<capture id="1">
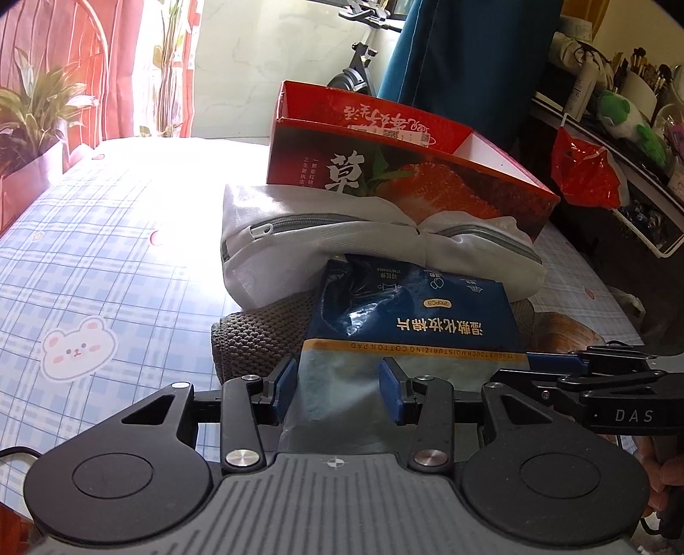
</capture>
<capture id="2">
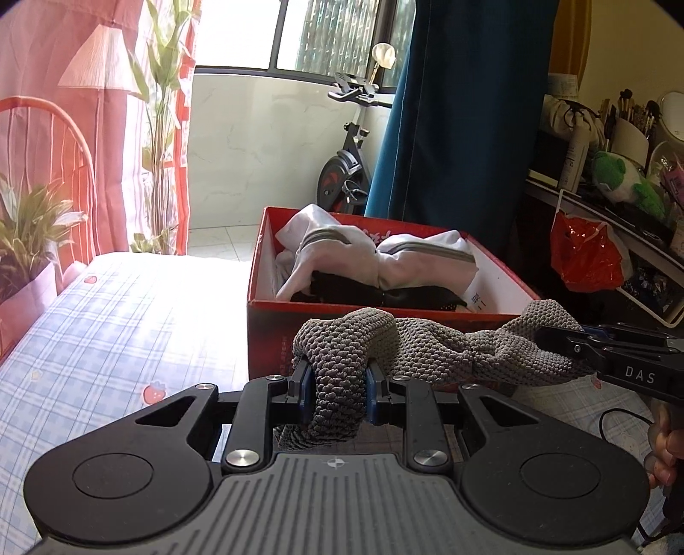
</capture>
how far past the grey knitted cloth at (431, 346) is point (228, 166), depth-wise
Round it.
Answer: 1.67 meters.
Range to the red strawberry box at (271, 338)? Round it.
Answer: 0.24 meters.
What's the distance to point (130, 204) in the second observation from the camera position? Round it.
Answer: 0.59 meters.
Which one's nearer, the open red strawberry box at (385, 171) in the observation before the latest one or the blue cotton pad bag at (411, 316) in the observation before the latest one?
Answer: The blue cotton pad bag.
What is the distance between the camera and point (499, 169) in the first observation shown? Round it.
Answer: 0.38 meters.
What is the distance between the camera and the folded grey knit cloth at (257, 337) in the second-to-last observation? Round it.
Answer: 0.18 meters.
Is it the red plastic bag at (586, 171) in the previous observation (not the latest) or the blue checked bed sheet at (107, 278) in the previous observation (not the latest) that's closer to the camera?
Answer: The blue checked bed sheet.
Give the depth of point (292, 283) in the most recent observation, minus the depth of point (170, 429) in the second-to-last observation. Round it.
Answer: 0.28 meters.
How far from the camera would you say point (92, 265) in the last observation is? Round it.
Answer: 0.44 meters.
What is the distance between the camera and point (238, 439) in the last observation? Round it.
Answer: 0.07 meters.
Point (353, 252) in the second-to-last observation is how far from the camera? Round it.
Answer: 0.21 meters.
